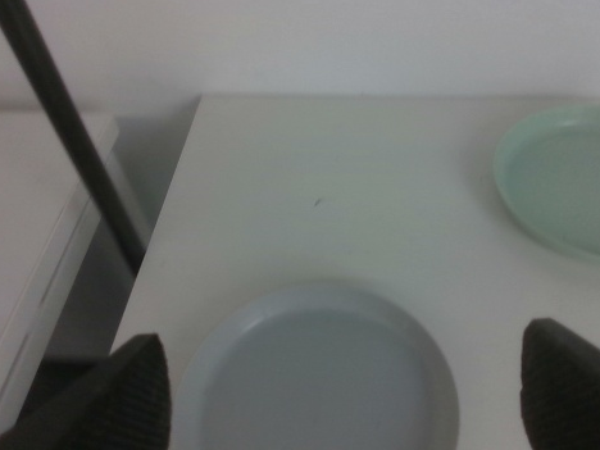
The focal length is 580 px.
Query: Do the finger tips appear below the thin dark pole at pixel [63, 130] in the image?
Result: yes
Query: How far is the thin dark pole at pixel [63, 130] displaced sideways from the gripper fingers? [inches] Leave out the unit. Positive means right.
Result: -7.6
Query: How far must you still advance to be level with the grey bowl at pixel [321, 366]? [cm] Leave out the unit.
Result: 25.7
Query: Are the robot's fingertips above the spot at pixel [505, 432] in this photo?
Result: yes
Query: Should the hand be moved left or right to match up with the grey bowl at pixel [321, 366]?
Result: left
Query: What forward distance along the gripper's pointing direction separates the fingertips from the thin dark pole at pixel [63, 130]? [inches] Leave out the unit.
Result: 12.1
